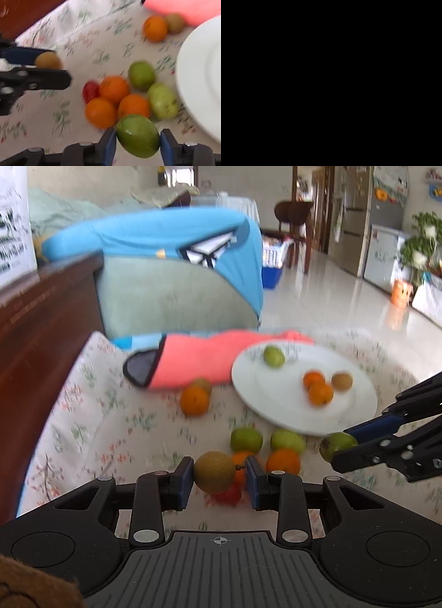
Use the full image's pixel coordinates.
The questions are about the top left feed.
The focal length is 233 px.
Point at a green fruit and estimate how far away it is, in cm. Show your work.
Position in the image: (138, 140)
Edges: (131, 114), (145, 158)
Span in the image = sqrt((145 - 131)^2 + (158 - 114)^2) = 46 px
Physical span: about 2.8 cm
Depth = focal length * physical span / span in the image = 233 * 2.8 / 46 = 14.2 cm
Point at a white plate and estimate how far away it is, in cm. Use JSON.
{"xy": [206, 43], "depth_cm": 26.0}
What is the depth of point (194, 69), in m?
0.237
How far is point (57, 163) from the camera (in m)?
0.084
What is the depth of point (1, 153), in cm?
23.3
